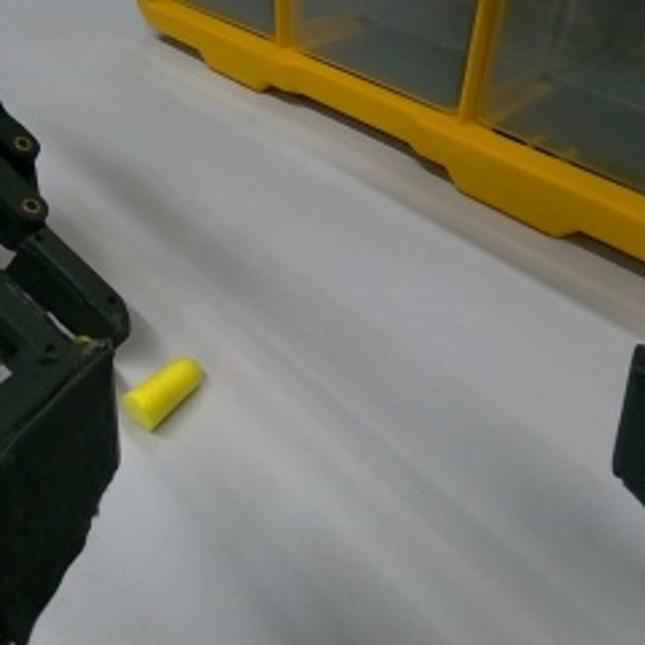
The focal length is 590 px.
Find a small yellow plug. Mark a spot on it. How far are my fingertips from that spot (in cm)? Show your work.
Where the fingertips would meet: pixel (354, 356), depth ~ 11.2 cm
Small yellow plug: pixel (151, 399), depth ~ 16.6 cm
Ahead = object depth - fingertip depth = 16.6 - 11.2 = 5.4 cm
Right of the fingertips ~ -5.3 cm
Down from the fingertips ~ 1.5 cm
Distance = sqrt(ahead**2 + right**2 + down**2) = sqrt(5.4**2 + (-5.3)**2 + 1.5**2) = 7.7 cm
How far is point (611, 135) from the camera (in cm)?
21.5
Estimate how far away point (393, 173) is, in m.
0.271
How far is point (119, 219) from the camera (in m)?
0.248
